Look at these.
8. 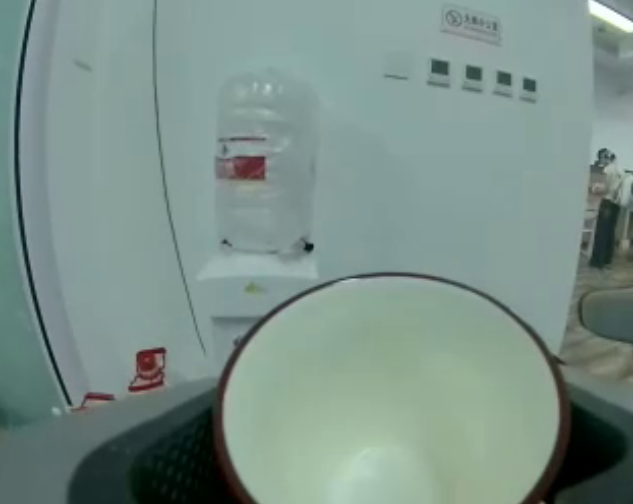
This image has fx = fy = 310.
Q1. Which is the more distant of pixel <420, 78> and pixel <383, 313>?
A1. pixel <420, 78>

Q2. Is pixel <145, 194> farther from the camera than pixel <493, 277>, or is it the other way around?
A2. pixel <493, 277>

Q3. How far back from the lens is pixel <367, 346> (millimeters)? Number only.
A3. 94

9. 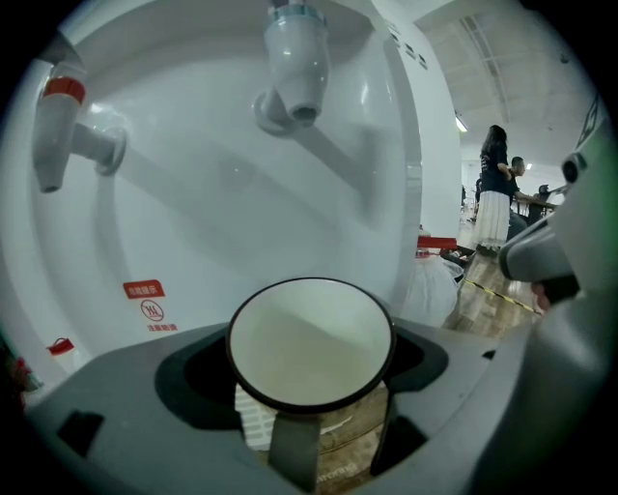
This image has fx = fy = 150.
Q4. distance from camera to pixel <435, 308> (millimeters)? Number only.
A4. 255

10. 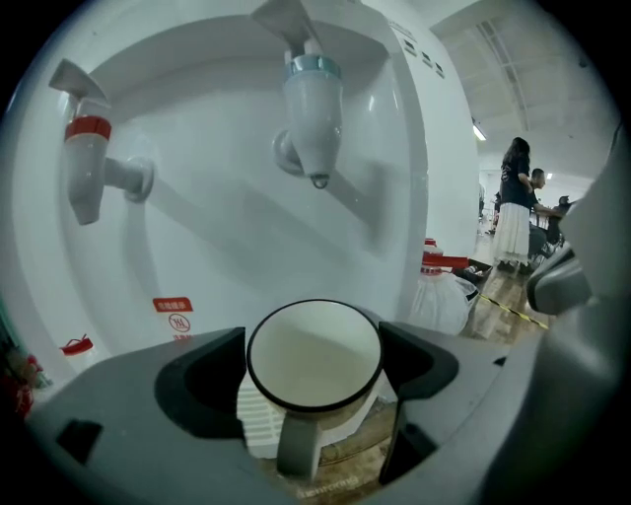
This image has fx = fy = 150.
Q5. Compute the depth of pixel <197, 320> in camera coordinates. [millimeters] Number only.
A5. 86

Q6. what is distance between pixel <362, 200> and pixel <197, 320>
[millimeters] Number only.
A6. 144

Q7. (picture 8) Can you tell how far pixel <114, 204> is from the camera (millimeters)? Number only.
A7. 947

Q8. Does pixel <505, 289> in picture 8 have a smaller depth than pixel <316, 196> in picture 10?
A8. Nope

